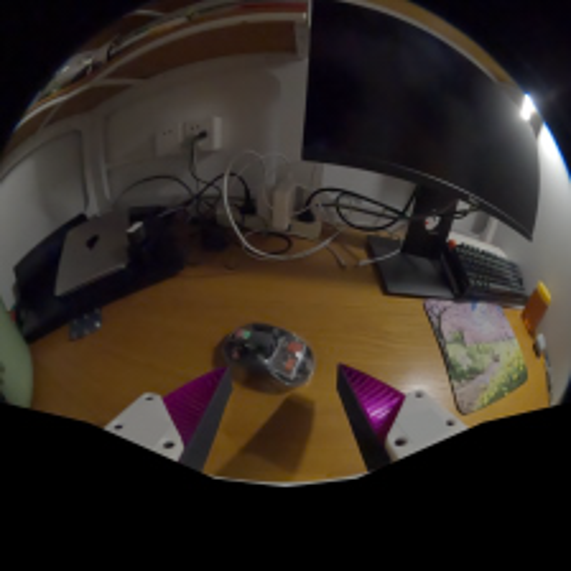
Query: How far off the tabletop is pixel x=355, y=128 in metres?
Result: 0.234
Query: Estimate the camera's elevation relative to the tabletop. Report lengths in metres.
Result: 0.220
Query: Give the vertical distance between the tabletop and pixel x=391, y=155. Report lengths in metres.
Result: 0.209
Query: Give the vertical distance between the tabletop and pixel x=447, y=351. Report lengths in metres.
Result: 0.000
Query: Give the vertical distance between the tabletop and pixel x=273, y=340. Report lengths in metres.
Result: 0.032
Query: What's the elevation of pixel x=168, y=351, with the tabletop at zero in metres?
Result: 0.000
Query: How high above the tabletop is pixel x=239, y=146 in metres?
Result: 0.174
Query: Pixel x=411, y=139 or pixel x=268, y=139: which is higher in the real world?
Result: pixel x=411, y=139
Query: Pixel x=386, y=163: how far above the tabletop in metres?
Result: 0.195
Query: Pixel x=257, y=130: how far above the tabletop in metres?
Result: 0.215
